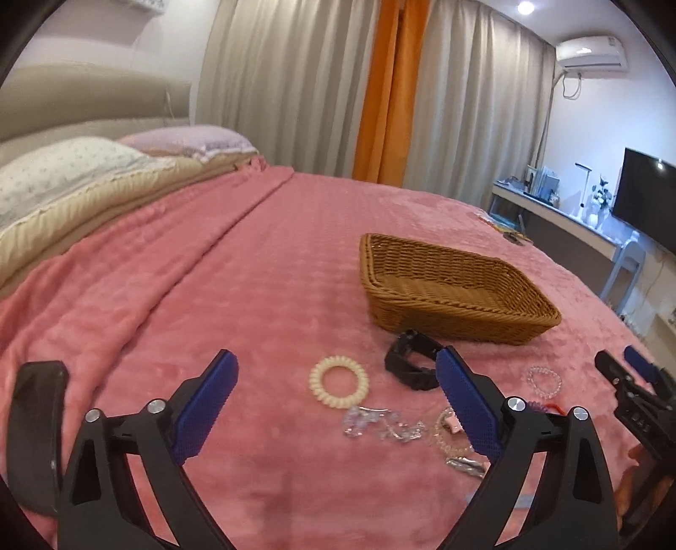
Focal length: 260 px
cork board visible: no
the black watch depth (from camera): 22 cm
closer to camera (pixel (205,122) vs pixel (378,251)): pixel (378,251)
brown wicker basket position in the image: (456,292)
